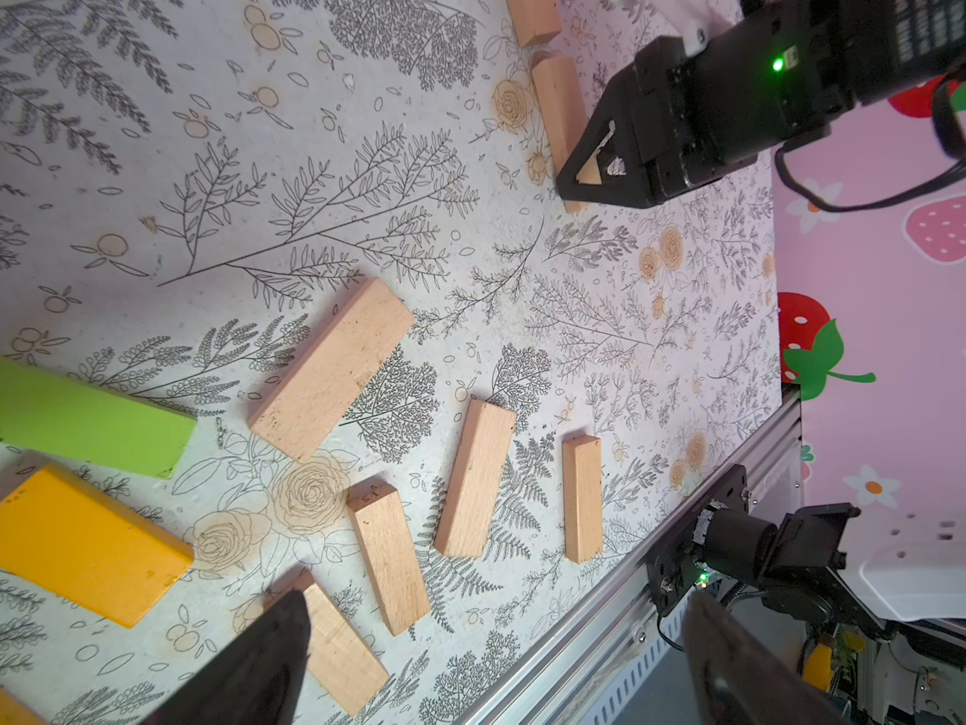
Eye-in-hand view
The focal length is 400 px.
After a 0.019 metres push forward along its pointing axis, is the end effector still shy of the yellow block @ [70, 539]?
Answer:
Yep
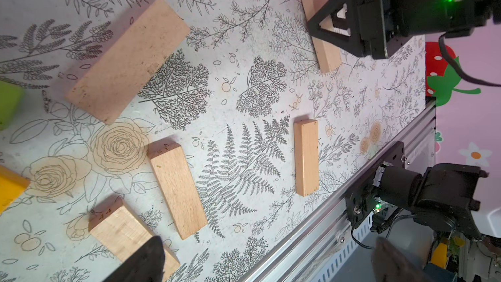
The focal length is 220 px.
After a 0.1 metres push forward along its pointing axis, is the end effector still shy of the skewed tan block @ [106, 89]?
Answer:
Nope
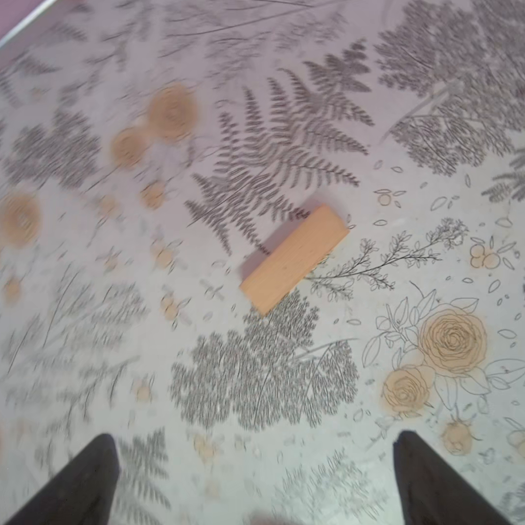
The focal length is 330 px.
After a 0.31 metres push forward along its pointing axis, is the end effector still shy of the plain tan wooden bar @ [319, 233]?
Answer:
Nope
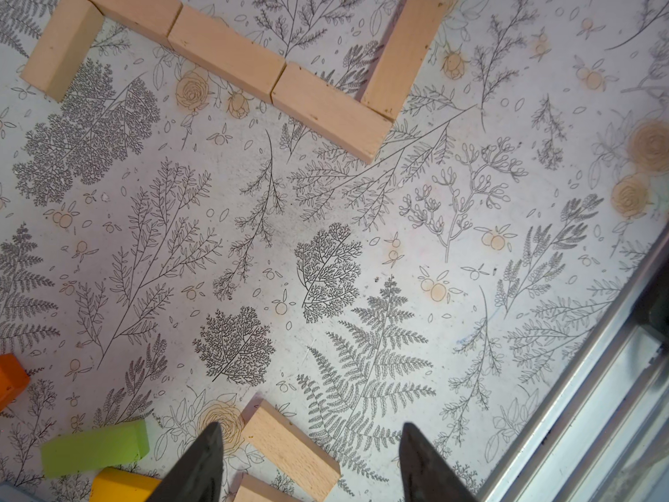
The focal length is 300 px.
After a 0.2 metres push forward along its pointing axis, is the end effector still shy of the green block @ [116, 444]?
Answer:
Nope
